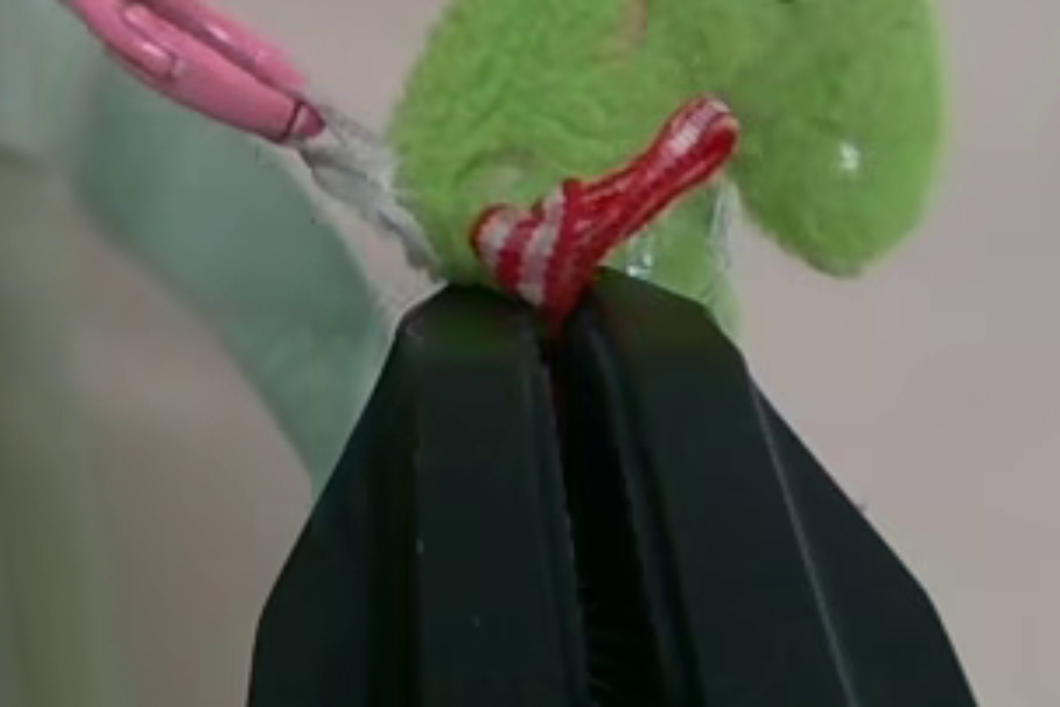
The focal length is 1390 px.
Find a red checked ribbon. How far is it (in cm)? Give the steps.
Pixel: (543, 253)
Opposite edges: (501, 285), (701, 99)
Apparent size = sqrt((701 - 501)^2 + (285 - 99)^2) = 273 px
Actual size ≈ 2.0 cm
Depth = focal length * actual size / apparent size = 1390 * 2.0 / 273 = 10.2 cm
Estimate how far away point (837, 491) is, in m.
0.073
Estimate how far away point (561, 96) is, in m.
0.096
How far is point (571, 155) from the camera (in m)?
0.096
